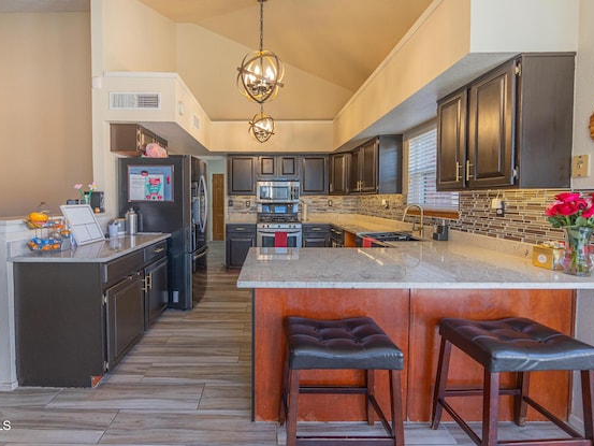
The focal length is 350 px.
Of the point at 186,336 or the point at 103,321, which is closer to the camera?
the point at 103,321

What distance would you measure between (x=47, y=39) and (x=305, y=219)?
4385mm

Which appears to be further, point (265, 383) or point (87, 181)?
point (87, 181)

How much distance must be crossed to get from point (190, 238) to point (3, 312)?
72.7 inches

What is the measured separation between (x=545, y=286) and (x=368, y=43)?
3.38 metres

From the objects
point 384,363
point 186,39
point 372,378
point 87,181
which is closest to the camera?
point 384,363

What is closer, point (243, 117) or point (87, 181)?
point (87, 181)

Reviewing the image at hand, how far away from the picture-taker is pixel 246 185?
20.1ft

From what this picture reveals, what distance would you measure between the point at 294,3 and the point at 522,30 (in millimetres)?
2769

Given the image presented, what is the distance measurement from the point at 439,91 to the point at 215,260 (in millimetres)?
5294

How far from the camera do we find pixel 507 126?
6.78 feet

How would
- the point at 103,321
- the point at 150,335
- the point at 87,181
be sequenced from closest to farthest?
the point at 103,321 < the point at 150,335 < the point at 87,181

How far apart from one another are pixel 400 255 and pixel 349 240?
237 cm

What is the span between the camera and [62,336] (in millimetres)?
2215

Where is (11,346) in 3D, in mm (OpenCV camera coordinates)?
(-1850, 799, 2177)

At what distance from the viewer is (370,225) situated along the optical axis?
5369 millimetres

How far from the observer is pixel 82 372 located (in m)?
2.22

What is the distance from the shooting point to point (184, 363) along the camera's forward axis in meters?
2.59

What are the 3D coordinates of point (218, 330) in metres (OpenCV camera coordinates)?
(-0.74, 1.01, 3.26)

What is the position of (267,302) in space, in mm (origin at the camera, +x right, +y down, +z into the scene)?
(-157, 424, 1857)

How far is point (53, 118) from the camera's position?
4224 millimetres

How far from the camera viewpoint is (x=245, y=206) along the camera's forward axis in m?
6.42

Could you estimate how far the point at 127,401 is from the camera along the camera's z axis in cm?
210
